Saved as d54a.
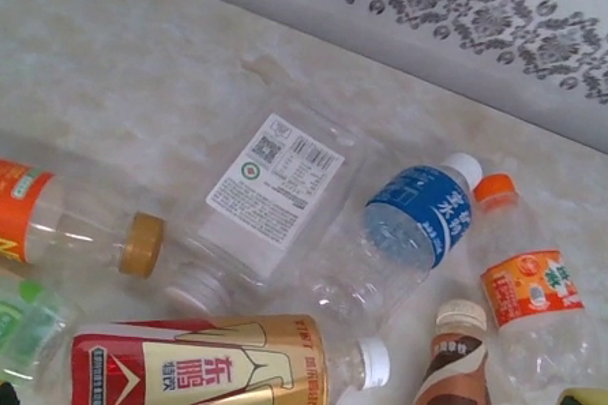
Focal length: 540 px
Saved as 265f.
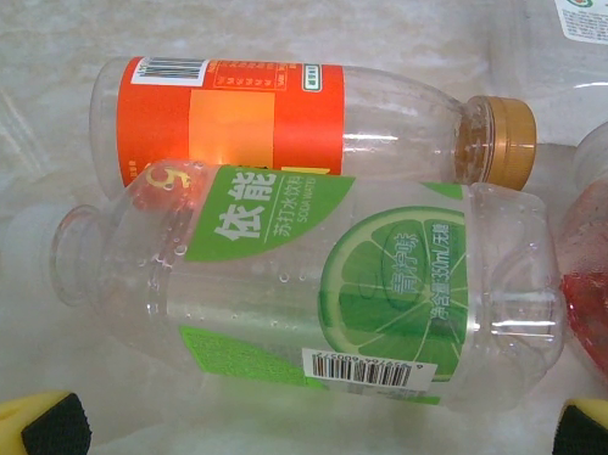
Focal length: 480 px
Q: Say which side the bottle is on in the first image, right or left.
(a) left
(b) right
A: b
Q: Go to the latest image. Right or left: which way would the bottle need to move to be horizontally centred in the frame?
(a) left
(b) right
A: a
